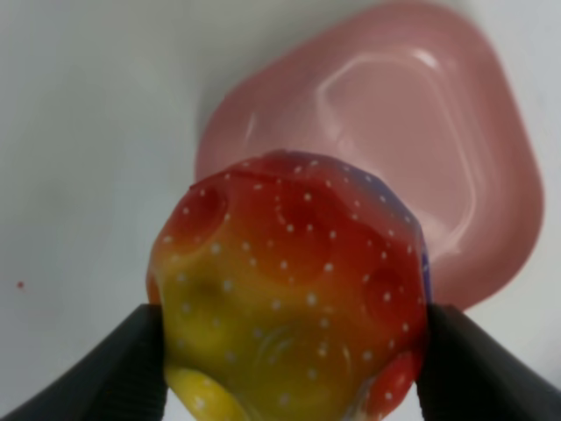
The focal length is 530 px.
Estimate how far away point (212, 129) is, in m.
0.225
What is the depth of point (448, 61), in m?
0.225
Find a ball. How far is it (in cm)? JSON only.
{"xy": [289, 289], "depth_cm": 10.0}
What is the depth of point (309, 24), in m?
0.219
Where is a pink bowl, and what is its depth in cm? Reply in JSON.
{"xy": [456, 131], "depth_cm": 23.5}
